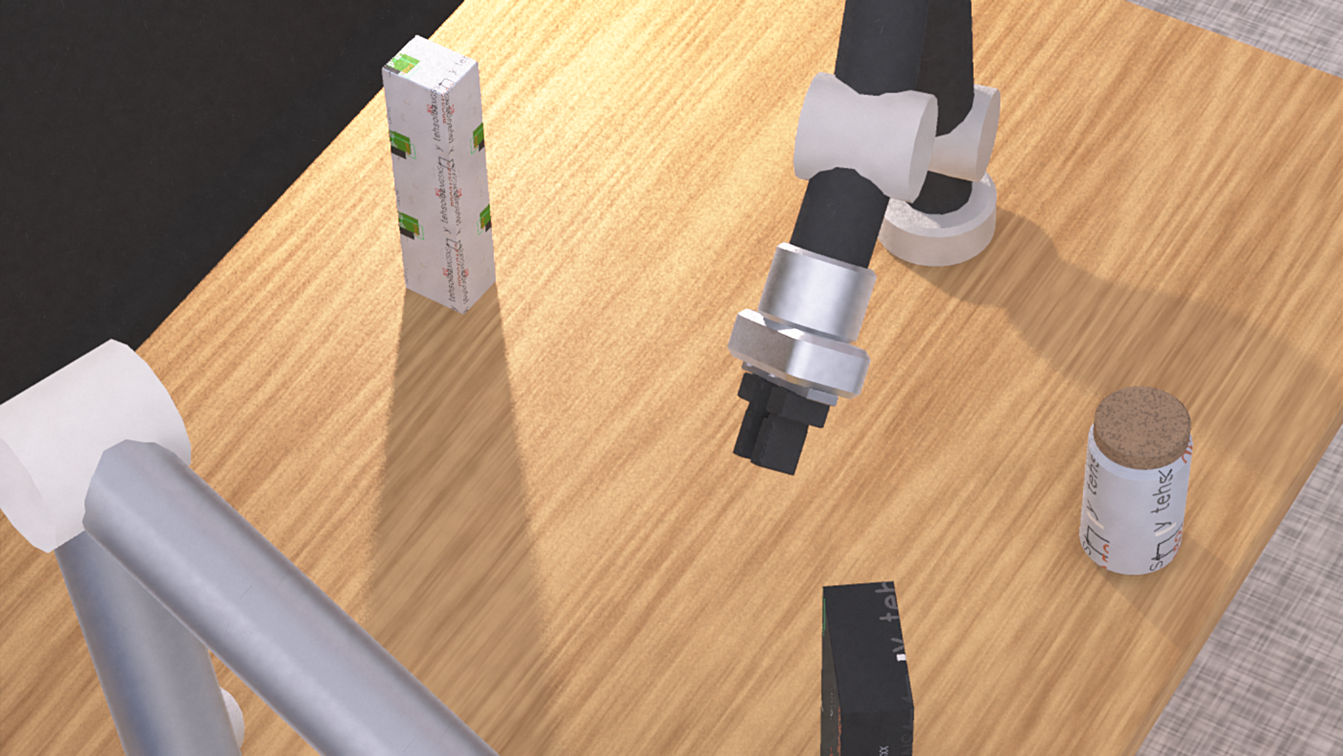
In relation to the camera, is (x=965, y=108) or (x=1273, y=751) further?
(x=1273, y=751)

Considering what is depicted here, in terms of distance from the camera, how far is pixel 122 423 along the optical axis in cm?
136.9

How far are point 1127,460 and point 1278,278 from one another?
0.985 ft

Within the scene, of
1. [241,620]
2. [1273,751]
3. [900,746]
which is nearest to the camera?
[241,620]

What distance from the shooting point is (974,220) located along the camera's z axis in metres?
2.382

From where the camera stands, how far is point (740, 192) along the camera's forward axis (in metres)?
2.454

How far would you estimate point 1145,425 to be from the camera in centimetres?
215.1

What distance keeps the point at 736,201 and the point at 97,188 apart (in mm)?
428

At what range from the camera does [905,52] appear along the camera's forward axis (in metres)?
2.032

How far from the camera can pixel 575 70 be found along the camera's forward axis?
8.334 feet

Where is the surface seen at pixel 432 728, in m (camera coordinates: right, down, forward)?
(-0.087, 0.127, 1.322)

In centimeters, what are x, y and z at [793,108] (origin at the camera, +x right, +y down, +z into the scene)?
(8.4, -18.5, 250.9)

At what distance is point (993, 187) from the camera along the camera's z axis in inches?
94.67

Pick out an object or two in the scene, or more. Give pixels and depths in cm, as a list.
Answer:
- box [439, 173]: 229.4 cm

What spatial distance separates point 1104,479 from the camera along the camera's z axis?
7.093ft

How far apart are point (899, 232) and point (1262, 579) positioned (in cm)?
89.4

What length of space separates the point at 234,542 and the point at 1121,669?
0.931 meters

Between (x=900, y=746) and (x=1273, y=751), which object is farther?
(x=1273, y=751)
